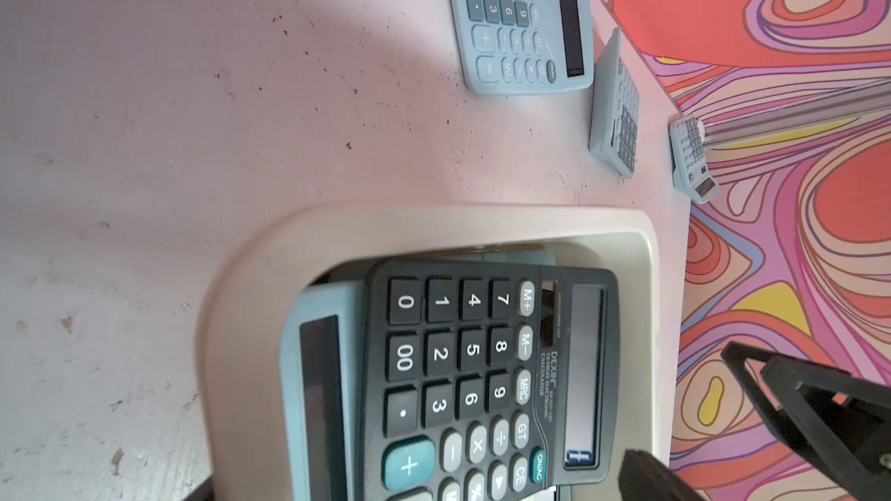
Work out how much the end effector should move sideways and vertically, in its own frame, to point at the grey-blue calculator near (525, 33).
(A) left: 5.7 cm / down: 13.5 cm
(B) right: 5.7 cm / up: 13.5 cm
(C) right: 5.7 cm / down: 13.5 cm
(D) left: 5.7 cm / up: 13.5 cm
B
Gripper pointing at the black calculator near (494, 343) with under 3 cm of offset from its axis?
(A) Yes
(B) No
A
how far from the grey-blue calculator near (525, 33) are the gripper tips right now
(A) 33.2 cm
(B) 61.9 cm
A
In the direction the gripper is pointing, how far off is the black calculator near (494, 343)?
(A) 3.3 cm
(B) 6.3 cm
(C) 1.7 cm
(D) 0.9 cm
B
